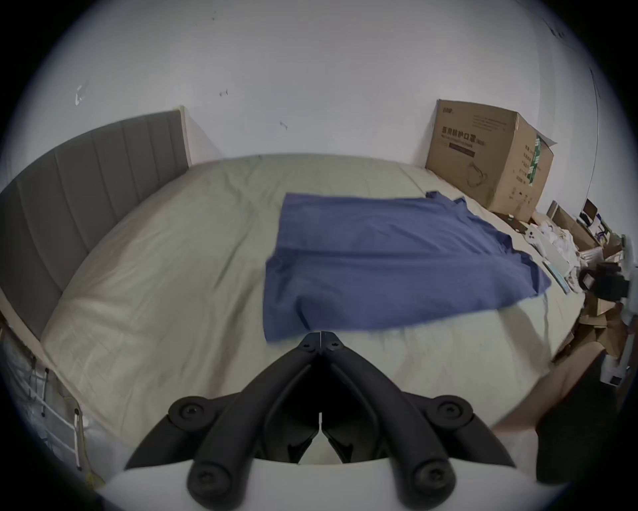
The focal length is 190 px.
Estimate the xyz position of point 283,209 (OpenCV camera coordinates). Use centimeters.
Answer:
(-7.9, -10.4, 40.8)

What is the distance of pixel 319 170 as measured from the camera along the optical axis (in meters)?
0.681

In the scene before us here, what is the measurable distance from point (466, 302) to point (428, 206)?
1.128 ft

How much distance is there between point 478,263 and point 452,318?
0.195m

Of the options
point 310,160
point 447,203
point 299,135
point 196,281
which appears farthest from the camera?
point 299,135

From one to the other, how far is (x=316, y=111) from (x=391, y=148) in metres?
0.501

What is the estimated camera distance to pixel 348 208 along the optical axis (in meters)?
0.434

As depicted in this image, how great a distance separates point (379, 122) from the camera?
0.885 meters

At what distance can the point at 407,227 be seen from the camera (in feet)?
1.269

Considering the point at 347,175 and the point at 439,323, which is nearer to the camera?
the point at 439,323

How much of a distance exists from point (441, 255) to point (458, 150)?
888 millimetres

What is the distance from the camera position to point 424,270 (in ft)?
0.935

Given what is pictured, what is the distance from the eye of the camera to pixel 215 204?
0.431 m

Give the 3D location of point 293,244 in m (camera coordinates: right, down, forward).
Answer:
(-0.043, -0.021, 0.316)

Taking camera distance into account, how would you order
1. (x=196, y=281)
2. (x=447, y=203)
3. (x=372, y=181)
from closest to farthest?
1. (x=196, y=281)
2. (x=447, y=203)
3. (x=372, y=181)

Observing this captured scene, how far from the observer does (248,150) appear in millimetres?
923

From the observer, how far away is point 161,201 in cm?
46.9

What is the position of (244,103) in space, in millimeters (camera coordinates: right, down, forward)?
(-399, -820, 743)

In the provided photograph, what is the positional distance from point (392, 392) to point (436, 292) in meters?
0.249

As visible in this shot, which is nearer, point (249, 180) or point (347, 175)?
point (249, 180)

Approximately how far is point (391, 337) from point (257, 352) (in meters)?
0.149

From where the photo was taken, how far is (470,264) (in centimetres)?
30.6

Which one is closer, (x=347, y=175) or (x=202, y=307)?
(x=202, y=307)
